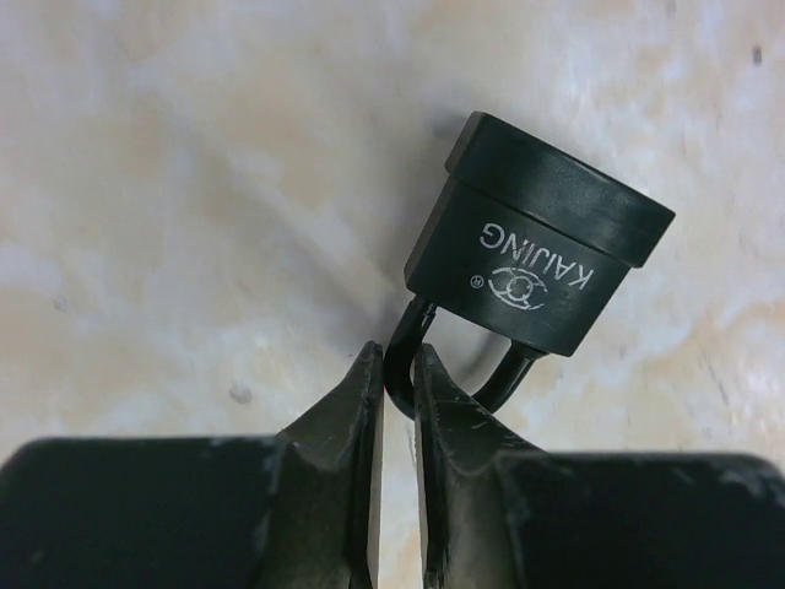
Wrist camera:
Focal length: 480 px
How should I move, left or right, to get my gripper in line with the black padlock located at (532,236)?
Right

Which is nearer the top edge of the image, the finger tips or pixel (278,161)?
Pixel (278,161)

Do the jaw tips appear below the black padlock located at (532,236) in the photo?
Yes

